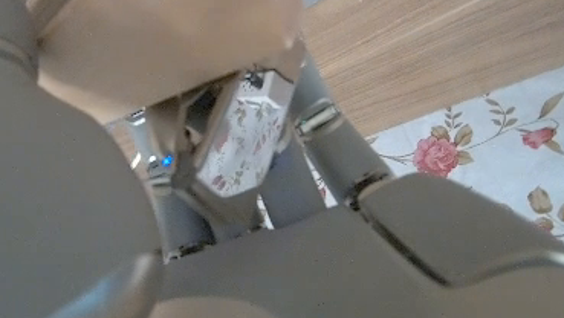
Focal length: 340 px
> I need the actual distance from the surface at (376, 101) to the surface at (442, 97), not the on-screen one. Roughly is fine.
Approximately 76 millimetres
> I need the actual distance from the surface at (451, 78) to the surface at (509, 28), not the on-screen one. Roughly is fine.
Approximately 66 millimetres
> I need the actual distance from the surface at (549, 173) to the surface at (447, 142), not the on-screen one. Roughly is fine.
Approximately 89 millimetres
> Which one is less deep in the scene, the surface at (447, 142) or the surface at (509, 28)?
The surface at (509, 28)
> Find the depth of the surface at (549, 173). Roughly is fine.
Approximately 409 millimetres
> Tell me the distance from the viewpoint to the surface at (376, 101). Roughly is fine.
Approximately 420 millimetres
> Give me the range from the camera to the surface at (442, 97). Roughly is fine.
Approximately 440 millimetres
